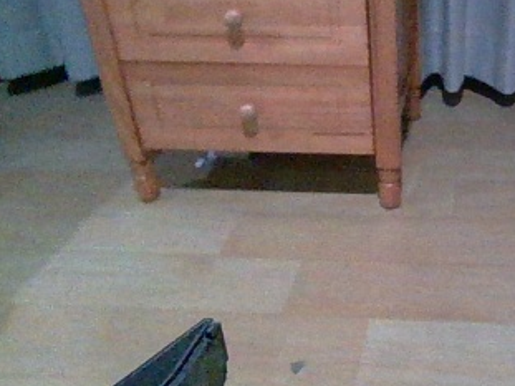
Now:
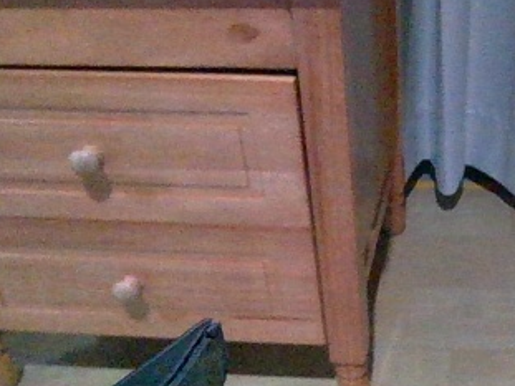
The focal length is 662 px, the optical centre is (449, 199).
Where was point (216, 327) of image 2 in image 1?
on the gripper
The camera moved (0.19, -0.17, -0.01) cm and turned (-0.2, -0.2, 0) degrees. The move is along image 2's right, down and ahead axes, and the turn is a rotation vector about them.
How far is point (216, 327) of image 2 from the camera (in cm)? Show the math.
Match in image 1: it moves with the camera, so can't triangulate
Depth ≈ 10.2 cm
